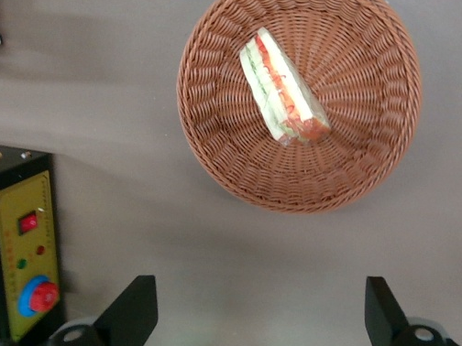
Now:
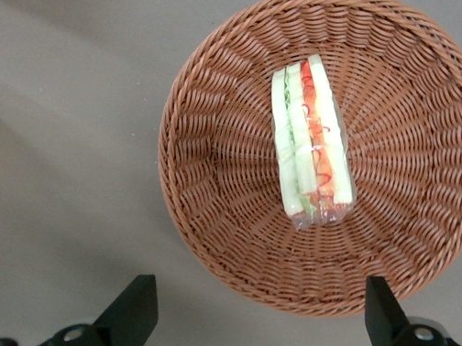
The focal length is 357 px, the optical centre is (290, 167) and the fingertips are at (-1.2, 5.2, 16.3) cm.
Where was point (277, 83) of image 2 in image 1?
[243, 59]
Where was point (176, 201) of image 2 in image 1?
[211, 166]
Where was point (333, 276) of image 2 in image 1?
[339, 178]
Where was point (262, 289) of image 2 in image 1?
[292, 203]
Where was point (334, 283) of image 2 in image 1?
[341, 181]
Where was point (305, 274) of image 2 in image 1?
[320, 183]
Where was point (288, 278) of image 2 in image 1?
[308, 190]
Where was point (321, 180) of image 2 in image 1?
[289, 110]
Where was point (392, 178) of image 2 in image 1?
[353, 91]
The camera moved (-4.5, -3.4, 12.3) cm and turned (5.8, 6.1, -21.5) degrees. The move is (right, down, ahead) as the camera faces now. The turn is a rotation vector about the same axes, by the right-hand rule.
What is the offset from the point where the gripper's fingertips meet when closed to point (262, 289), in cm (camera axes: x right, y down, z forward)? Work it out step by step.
Same point in image 1: (292, 203)
Lens distortion: small
Without the rotation = (292, 203) rotated by (-5.8, -6.1, 21.5) degrees = (234, 231)
Parallax in y = 231 − 289 = -58 px
Pixels from centre = 231 − 167 = 64 px
Depth = (focal length × move down − pixels from centre × move ahead) / parallax = (357 × (-3.4) − 64 × 12.3) / (-58) = (-1213.8 − 787.2) / (-58) = -2001 / (-58) = 34.5 cm
Right of the camera = (x − centre x) × depth / focal length = (262 − 290) × 34.5 / 357 = -2.7 cm
Down from the camera = (y − centre y) × depth / focal length = (289 − 167) × 34.5 / 357 = 11.8 cm
From the fingertips = (right, down, depth) − fingertips = (-2.7, 11.8, 34.5) − (-1.2, 5.2, 16.3) = (-1.5, 6.6, 18.2) cm
Between the fingers? no
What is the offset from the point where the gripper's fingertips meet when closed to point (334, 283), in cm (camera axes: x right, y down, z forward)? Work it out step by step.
Same point in image 1: (341, 181)
Lens distortion: small
Without the rotation = (341, 181) rotated by (-5.8, -6.1, 21.5) degrees = (288, 227)
Parallax in y = 227 − 283 = -56 px
Pixels from centre = 227 − 167 = 60 px
Depth = (focal length × move down − pixels from centre × move ahead) / parallax = (357 × (-3.4) − 60 × 12.3) / (-56) = (-1213.8 − 738) / (-56) = -1951.8 / (-56) = 34.9 cm
Right of the camera = (x − centre x) × depth / focal length = (334 − 290) × 34.9 / 357 = 4.3 cm
Down from the camera = (y − centre y) × depth / focal length = (283 − 167) × 34.9 / 357 = 11.3 cm
From the fingertips = (right, down, depth) − fingertips = (4.3, 11.3, 34.9) − (-1.2, 5.2, 16.3) = (5.5, 6.1, 18.6) cm
Between the fingers? no
